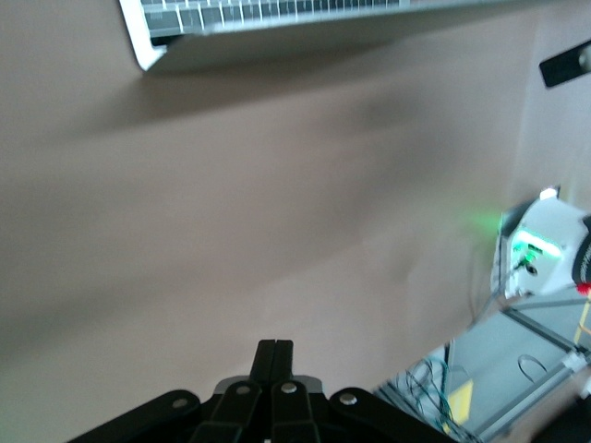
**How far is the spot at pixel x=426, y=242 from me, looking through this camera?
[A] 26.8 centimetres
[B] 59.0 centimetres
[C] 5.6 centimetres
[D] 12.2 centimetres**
B

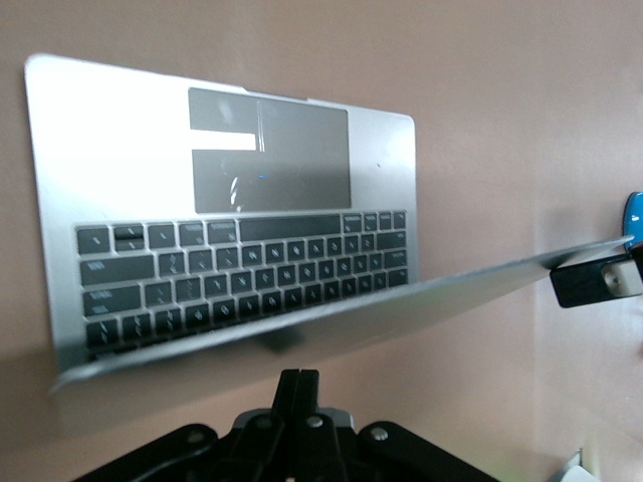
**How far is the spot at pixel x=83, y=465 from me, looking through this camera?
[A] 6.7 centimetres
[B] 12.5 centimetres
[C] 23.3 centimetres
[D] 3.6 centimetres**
C

